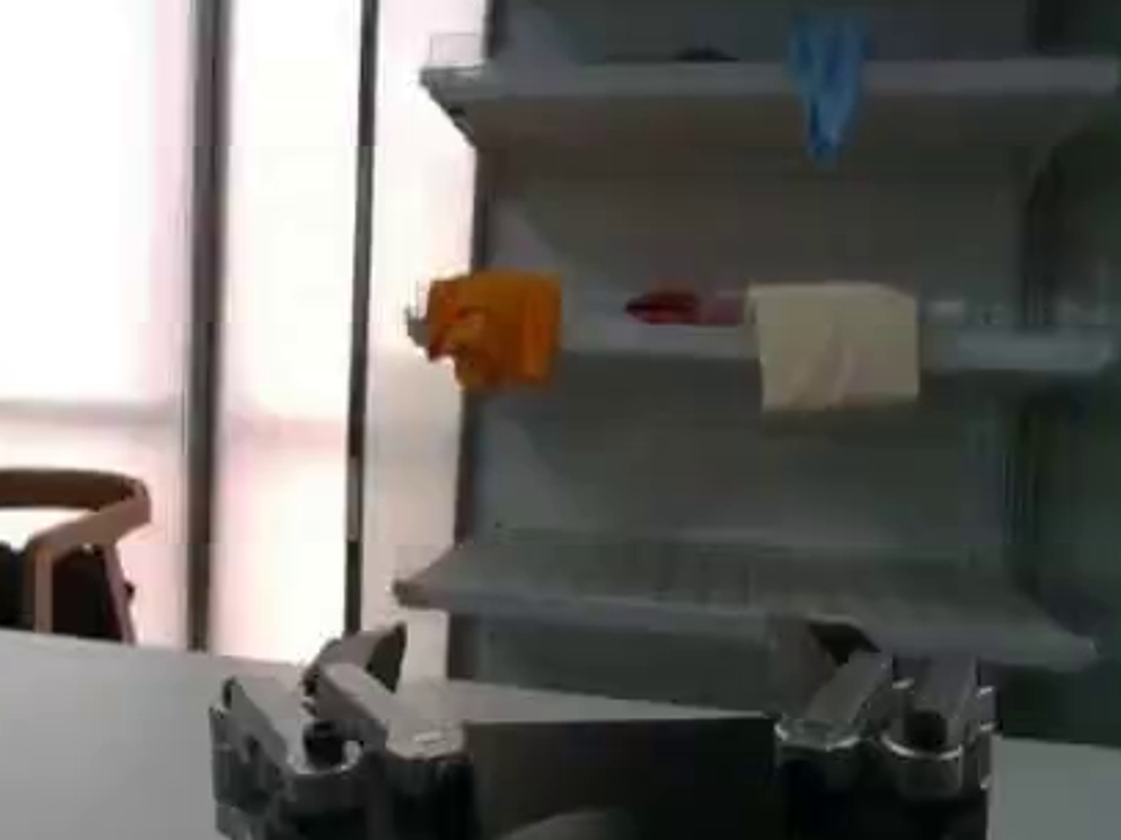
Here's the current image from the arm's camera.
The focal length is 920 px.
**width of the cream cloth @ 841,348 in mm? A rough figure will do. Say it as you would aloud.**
One hundred ninety-two millimetres.

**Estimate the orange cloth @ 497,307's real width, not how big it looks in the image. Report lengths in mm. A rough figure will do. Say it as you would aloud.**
One hundred seventy-six millimetres.

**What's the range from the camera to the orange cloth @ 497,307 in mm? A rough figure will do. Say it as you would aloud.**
One thousand one hundred ninety-three millimetres.

